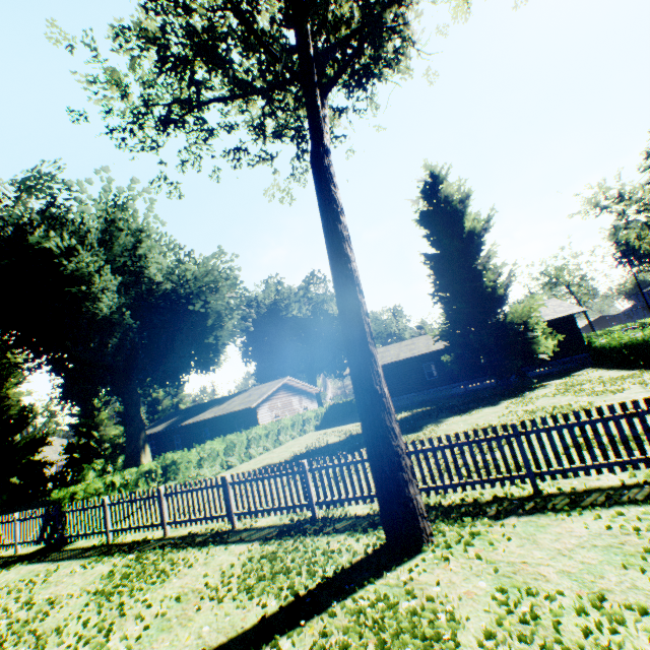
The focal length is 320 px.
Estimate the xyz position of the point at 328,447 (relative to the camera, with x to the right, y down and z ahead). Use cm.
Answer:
(21, 707, 1878)

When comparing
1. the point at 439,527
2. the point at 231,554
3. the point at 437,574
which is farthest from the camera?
the point at 231,554

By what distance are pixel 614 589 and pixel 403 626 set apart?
2.41 metres

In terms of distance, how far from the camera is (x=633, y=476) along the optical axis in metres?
6.17

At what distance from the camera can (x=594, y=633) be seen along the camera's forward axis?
312cm

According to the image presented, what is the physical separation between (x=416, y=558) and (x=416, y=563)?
0.25 metres

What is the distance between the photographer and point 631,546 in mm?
4281

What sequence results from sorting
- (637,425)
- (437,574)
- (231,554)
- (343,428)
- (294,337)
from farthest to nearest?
(294,337) > (343,428) > (637,425) > (231,554) > (437,574)

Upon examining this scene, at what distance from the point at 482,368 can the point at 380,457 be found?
79.2 ft

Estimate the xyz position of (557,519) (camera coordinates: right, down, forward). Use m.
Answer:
(3.83, 3.21, 5.37)

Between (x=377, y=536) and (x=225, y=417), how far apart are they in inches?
1148

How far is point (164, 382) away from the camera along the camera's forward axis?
3231 centimetres

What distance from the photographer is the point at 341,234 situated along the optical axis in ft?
22.7

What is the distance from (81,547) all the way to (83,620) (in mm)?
6514

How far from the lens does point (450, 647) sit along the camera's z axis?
3.37 metres

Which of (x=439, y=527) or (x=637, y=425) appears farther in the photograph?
(x=637, y=425)

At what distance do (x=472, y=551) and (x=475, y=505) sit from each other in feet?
5.30

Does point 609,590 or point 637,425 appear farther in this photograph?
point 637,425

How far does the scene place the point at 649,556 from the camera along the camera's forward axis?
159 inches

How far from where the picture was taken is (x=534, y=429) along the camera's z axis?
6.66 meters

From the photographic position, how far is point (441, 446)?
23.9 ft

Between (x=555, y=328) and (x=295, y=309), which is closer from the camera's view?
(x=555, y=328)

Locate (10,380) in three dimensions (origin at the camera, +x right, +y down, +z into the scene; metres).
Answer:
(-38.48, 6.78, 39.78)
